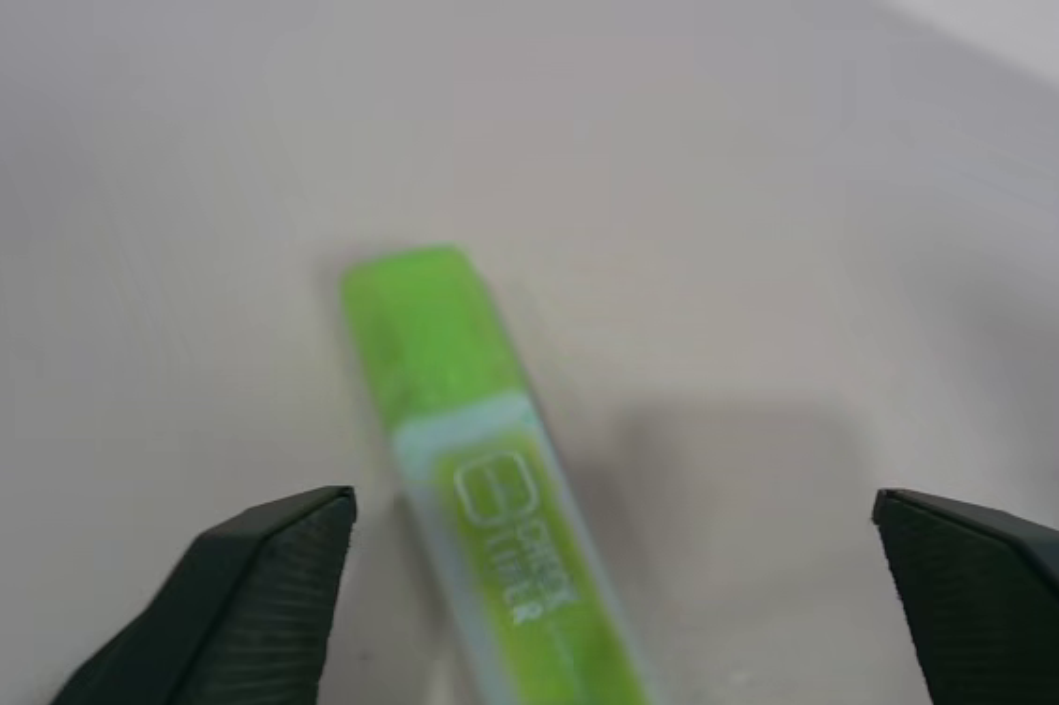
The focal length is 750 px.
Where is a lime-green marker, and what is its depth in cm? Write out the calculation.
Pixel: (527, 593)
Edge pixels: (448, 603), (593, 548)
Span in the image = sqrt((593 - 448)^2 + (603 - 548)^2) = 155 px
Actual span: about 2.2 cm
Depth = focal length * actual span / span in the image = 750 * 2.2 / 155 = 10.6 cm
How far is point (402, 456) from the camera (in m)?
0.11
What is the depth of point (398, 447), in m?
0.11
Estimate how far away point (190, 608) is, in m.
0.07
